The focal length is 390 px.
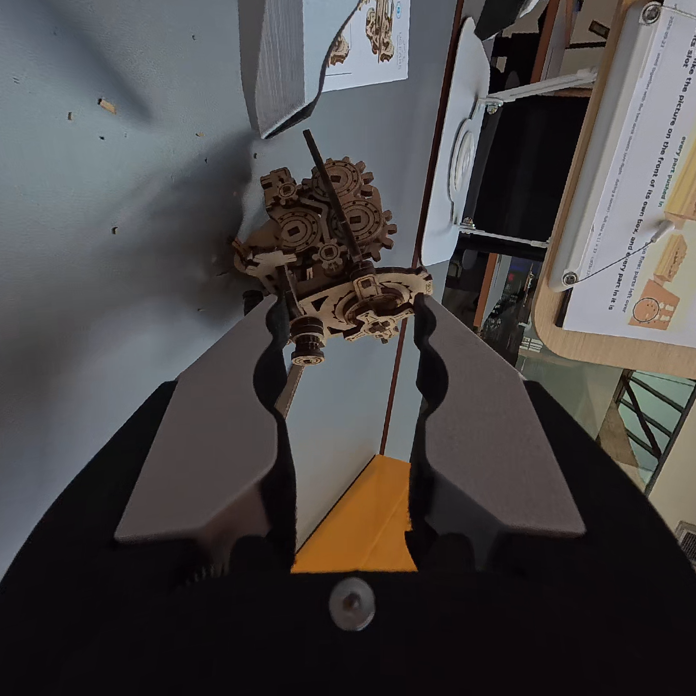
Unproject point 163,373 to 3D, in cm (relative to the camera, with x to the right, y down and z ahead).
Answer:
(-6.7, 0.8, 14.8)

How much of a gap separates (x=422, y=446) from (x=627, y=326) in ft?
1.198

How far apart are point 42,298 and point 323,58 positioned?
0.307 feet

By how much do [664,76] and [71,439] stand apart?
427 millimetres

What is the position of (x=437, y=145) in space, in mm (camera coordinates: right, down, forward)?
(88, -196, 365)

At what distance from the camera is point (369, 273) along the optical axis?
0.442 feet

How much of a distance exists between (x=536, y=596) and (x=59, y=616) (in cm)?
6.3

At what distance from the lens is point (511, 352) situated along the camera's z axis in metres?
4.733

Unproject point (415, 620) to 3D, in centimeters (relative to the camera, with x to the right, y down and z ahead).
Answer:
(0.9, 3.3, 5.0)

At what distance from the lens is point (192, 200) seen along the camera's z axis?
0.450ft

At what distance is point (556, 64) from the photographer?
1541 mm

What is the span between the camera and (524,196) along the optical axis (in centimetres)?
116.7

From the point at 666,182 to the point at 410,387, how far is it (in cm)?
33.8

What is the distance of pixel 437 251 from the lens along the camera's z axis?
1.472ft

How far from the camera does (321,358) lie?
0.151 metres

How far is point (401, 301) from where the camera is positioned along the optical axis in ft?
0.491

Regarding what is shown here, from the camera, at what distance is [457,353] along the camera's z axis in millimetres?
100

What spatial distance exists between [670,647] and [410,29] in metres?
0.316
